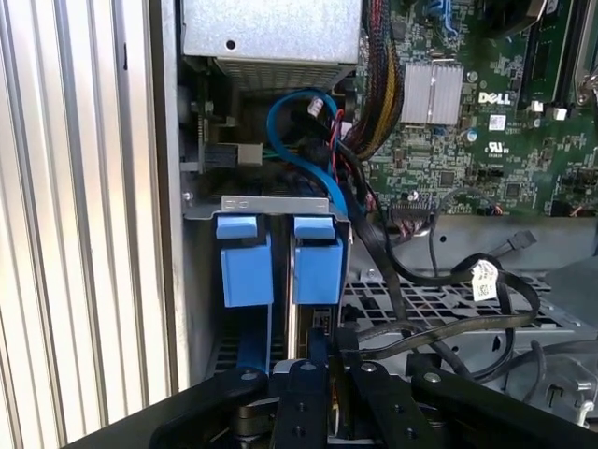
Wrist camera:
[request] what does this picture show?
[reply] a black gripper reaching into the inside of an opened dell computer, near some blue plastic parts and loose cables.
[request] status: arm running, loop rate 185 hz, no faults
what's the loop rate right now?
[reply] 185 hz
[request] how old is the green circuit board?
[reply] can't tell from the photo
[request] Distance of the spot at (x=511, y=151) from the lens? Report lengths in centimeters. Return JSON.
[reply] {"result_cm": 29.3}
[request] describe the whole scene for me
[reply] it's a view down into an open computer case, with a green circuit board at the upper right and a metal box at the top. two blue plastic pieces sit near the middle, with lots of cables running beside them. a black gripper reaches in from the bottom, and there's a ridged silvery panel on the left.
